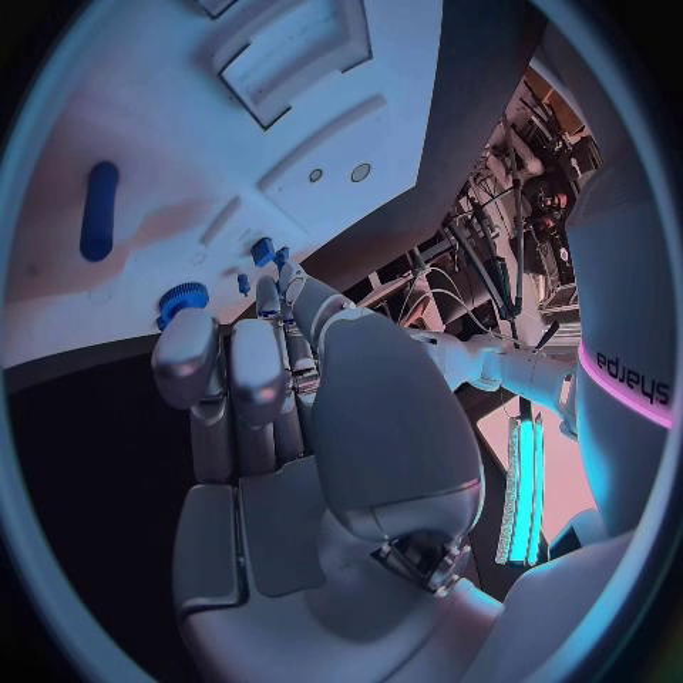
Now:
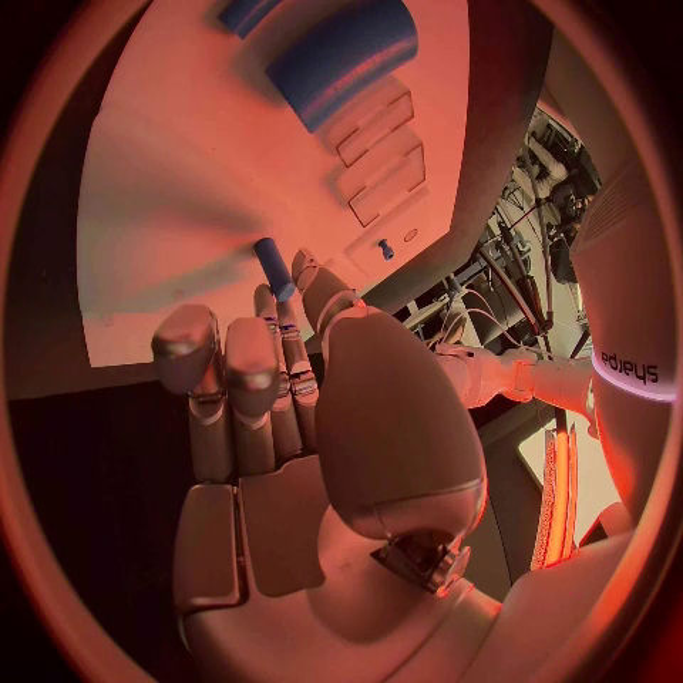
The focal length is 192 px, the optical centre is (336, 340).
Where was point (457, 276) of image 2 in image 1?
[422, 253]
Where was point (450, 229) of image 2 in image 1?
[416, 186]
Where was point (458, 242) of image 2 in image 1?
[426, 209]
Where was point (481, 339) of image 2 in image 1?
[443, 318]
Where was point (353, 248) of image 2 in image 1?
[273, 182]
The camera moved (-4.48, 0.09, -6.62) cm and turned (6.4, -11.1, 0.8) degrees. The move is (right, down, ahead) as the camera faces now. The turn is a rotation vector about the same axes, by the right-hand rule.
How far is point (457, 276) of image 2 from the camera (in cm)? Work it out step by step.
Match in image 1: (422, 253)
Lens distortion: too large to triangulate
Depth by eye ≈ 118.9 cm
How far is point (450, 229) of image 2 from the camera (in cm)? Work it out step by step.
Match in image 1: (416, 186)
Lens distortion: too large to triangulate
Depth by eye ≈ 29.8 cm
